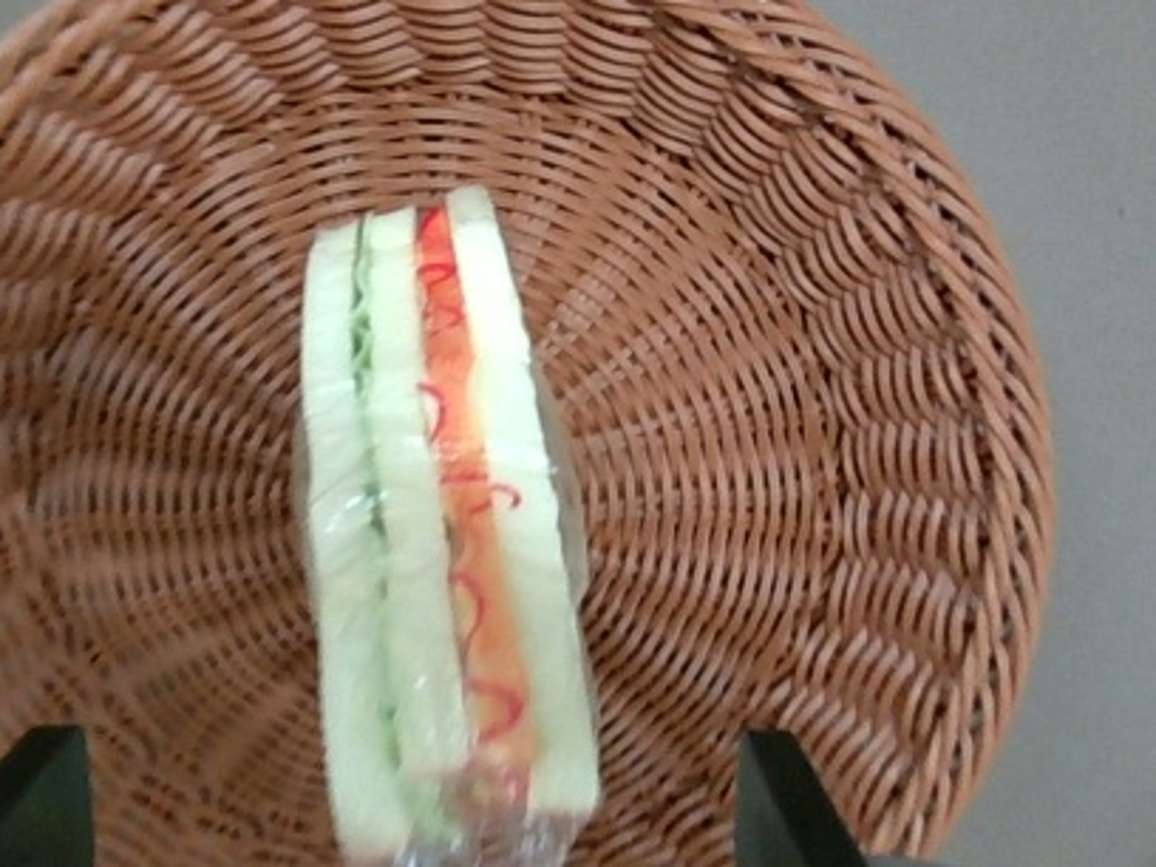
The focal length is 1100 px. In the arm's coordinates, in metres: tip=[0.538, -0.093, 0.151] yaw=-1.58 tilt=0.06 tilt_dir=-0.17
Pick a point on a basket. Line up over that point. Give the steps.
Basket: pixel (15, 267)
Going straight down, the gripper lands at: (431, 675)
Error right in the picture ≈ -0.106 m
Error up in the picture ≈ 0.073 m
Picture right, in the arm's axes = (cos(yaw), sin(yaw)) = (cos(-1.58), sin(-1.58)) = (-0.009, -1.000)
Picture up, in the arm's axes = (-sin(yaw), cos(yaw)) = (1.000, -0.009)
Move = error right × picture right + error up × picture up = -0.106 × (-0.009, -1.000) + 0.073 × (1.000, -0.009) = (0.074, 0.105) m
Target = tip + move = (0.538, -0.093) + (0.074, 0.105) = (0.612, 0.012) m
Distance to move = √(0.074² + 0.105²) = 0.128 m
Lined up to begin with (within 0.02 m)? 0.128 ≥ 0.02, so no
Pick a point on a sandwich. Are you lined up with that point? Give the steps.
Sandwich: pixel (434, 551)
Going straight down, the gripper lands at: (431, 675)
Error right in the picture ≈ 0.000 m
Error up in the picture ≈ 0.019 m
Picture right, in the arm's axes = (cos(yaw), sin(yaw)) = (cos(-1.58), sin(-1.58)) = (-0.009, -1.000)
Picture up, in the arm's axes = (-sin(yaw), cos(yaw)) = (1.000, -0.009)
Move = error right × picture right + error up × picture up = 0.000 × (-0.009, -1.000) + 0.019 × (1.000, -0.009) = (0.019, 0.000) m
Target = tip + move = (0.538, -0.093) + (0.019, 0.000) = (0.557, -0.093) m
Distance to move = √(0.019² + 0.000²) = 0.019 m
Lined up (within 0.02 m)? 0.019 < 0.02, so yes
